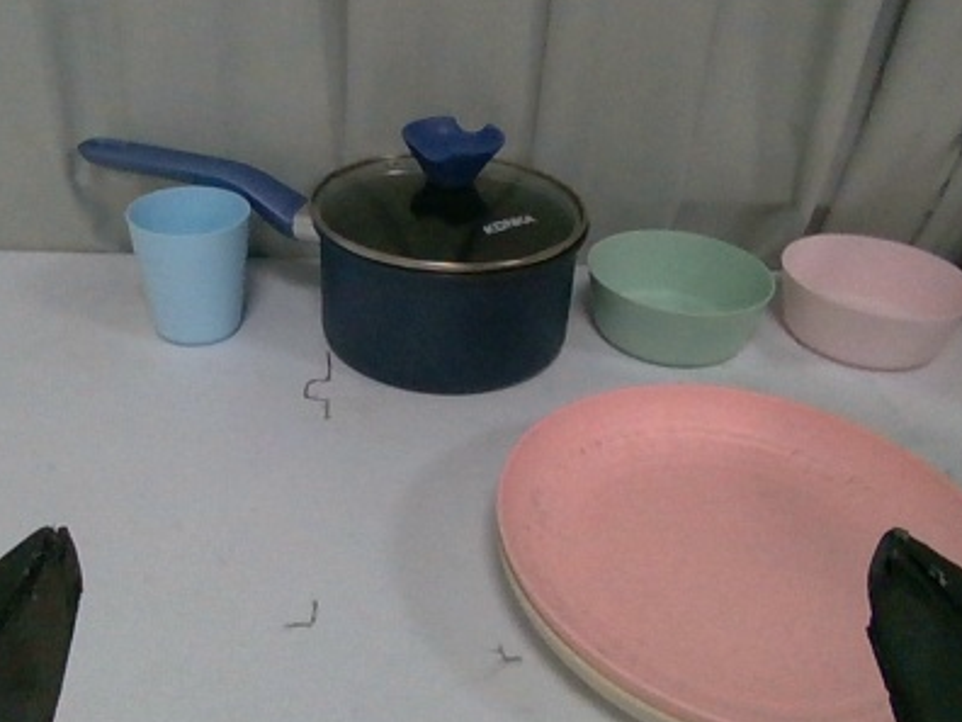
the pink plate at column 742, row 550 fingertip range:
0.401 metres
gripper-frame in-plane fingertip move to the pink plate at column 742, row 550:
right 0.169 metres, down 0.248 metres
